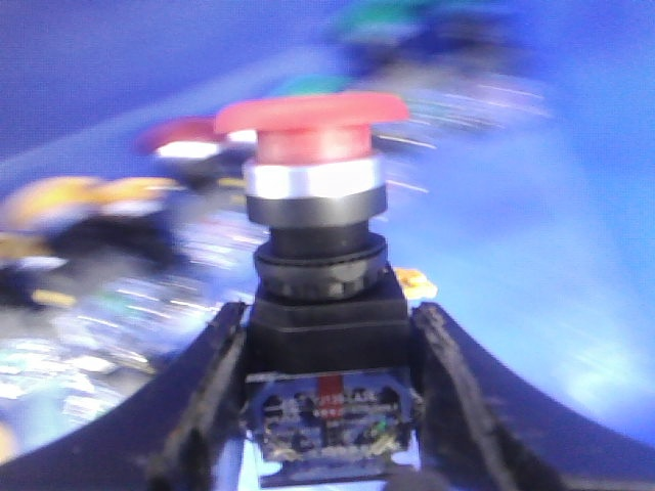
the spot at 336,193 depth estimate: 9.8 centimetres
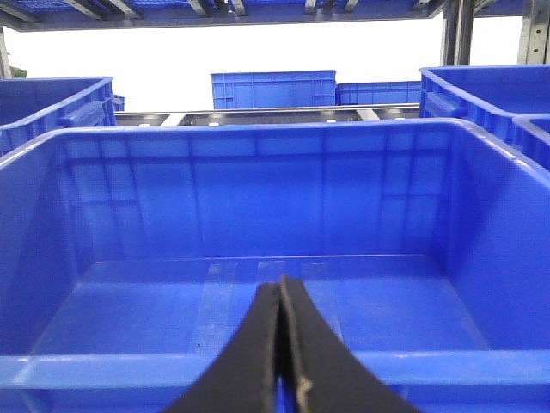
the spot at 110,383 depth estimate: 16.3 centimetres
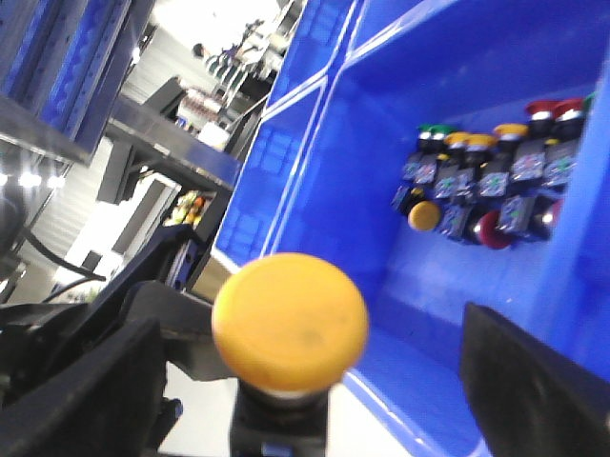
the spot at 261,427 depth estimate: 13.8 centimetres
